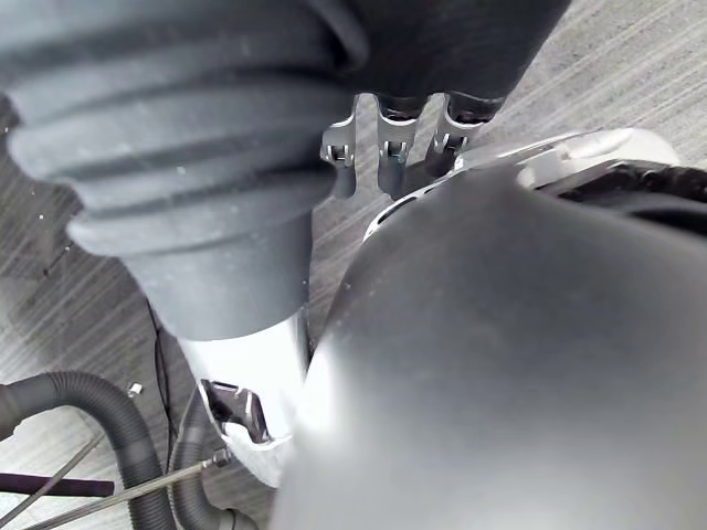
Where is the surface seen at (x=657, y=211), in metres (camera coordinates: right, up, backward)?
(0.058, 0.012, -0.062)

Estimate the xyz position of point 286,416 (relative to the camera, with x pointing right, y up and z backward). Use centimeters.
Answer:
(-1.0, -2.4, -5.8)

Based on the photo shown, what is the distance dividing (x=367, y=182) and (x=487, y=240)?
54.5 centimetres

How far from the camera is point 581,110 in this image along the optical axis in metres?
0.47

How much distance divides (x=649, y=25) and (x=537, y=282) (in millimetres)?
629

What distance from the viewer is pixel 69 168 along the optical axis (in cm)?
3.8

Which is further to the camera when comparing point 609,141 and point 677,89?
point 677,89

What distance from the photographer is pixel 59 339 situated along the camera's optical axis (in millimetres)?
923

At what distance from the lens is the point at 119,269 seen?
2.648 feet

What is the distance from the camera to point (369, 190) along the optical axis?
1.929 feet

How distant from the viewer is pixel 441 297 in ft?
0.20

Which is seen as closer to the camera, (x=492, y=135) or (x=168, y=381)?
(x=492, y=135)

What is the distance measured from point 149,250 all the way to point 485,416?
4.4 centimetres

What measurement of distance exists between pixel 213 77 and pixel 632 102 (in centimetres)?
62.2

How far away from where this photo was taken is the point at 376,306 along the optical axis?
0.06m

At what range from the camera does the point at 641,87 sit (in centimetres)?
44.6

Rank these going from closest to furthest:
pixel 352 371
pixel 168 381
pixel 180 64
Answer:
pixel 180 64
pixel 352 371
pixel 168 381

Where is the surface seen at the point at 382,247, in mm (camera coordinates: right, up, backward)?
(9, 7, -84)

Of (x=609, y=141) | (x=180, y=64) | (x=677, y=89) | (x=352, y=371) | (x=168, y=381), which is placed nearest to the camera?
(x=180, y=64)

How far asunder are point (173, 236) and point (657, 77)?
2.124ft

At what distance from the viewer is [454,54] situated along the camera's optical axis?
0.200ft

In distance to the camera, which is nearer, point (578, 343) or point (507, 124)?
point (578, 343)
